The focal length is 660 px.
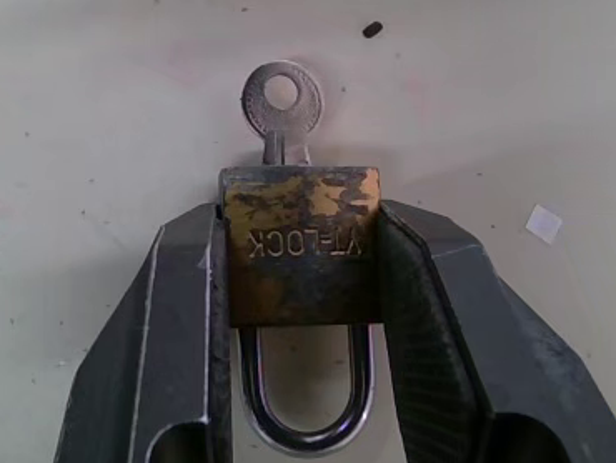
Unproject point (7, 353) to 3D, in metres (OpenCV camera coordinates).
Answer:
(-0.049, 0.020, 0.103)

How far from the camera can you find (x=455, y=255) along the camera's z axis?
7.8 centimetres

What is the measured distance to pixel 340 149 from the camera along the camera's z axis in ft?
0.370

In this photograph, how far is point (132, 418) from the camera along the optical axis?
0.198 feet

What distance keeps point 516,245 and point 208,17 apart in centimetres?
6.6

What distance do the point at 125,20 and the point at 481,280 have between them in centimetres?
7.8

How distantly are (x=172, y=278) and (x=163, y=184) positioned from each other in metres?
0.041

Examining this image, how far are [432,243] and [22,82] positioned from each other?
7.6 cm

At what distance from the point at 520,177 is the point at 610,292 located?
23 millimetres

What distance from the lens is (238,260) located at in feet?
0.303

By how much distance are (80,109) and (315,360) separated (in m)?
0.058

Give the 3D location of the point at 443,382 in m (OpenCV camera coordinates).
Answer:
(0.014, 0.015, 0.070)

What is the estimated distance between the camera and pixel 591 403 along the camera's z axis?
0.064 metres

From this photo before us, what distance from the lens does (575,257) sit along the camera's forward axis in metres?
0.113

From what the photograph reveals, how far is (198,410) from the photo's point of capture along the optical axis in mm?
61

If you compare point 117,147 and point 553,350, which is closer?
point 553,350

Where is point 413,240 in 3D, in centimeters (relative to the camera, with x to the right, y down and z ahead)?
(1.3, 0.1, 8.3)

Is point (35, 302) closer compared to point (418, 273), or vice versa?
point (418, 273)

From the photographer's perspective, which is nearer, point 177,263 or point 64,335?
point 177,263

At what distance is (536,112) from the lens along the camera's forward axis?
0.384 feet

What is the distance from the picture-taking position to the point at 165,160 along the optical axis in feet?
0.362
